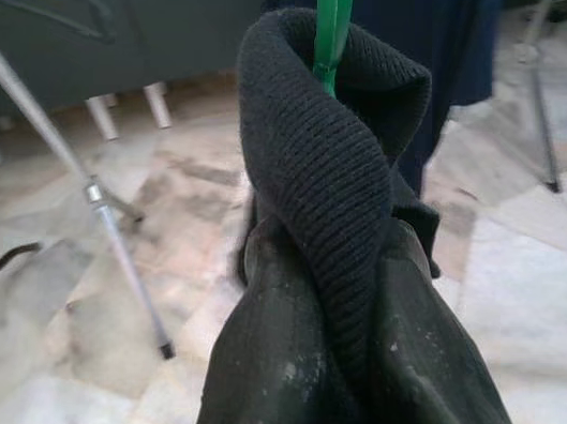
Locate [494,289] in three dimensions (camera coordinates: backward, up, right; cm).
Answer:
(-91.2, -16.9, 45.8)

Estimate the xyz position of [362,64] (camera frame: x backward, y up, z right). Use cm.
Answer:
(-9.6, 3.3, 1.8)

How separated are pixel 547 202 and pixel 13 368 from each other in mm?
1304

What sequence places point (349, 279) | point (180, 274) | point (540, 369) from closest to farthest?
point (349, 279), point (540, 369), point (180, 274)

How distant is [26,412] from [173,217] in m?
0.549

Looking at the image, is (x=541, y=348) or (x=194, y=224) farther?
(x=194, y=224)

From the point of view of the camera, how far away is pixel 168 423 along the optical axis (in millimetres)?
789

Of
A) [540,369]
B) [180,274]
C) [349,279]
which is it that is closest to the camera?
[349,279]

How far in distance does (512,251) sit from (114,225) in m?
0.873

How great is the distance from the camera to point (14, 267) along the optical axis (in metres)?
1.122

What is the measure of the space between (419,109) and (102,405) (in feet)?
2.998

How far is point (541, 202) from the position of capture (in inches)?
42.25

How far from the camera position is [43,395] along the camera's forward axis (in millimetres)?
860

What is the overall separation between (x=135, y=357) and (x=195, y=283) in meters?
0.208

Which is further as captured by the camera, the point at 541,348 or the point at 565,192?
the point at 565,192

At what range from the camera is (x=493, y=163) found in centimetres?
120.5

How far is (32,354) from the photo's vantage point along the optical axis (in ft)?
3.041

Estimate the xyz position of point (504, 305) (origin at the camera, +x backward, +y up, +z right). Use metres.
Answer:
(-0.884, -0.197, 0.465)

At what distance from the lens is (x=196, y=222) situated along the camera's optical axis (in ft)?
3.813

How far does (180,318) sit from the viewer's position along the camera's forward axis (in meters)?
0.947

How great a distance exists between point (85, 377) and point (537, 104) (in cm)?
122.4

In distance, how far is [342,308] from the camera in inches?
2.42
